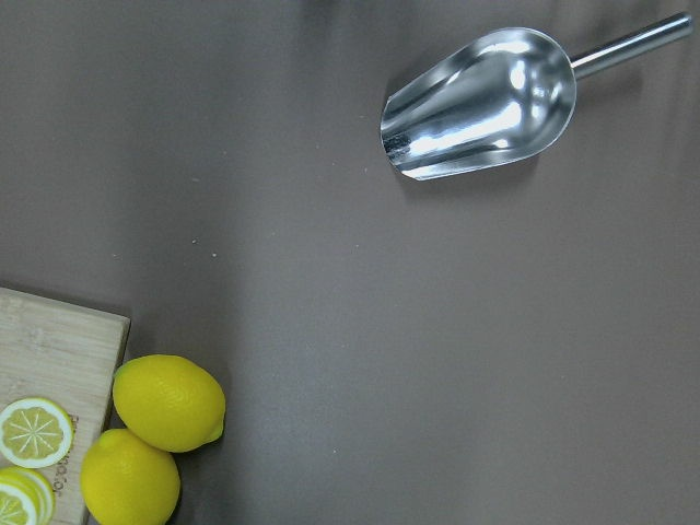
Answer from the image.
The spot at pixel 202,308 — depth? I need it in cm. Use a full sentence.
The estimated depth of the spot at pixel 202,308 from the camera is 42.1 cm.
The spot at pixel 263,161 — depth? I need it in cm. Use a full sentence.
The estimated depth of the spot at pixel 263,161 from the camera is 41.3 cm.
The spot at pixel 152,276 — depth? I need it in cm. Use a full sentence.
The estimated depth of the spot at pixel 152,276 from the camera is 41.5 cm.
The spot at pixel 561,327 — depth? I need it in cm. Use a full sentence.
The estimated depth of the spot at pixel 561,327 from the camera is 44.9 cm.
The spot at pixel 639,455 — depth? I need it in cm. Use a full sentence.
The estimated depth of the spot at pixel 639,455 from the camera is 46.8 cm.
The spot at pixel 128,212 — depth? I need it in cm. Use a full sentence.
The estimated depth of the spot at pixel 128,212 from the camera is 40.8 cm.
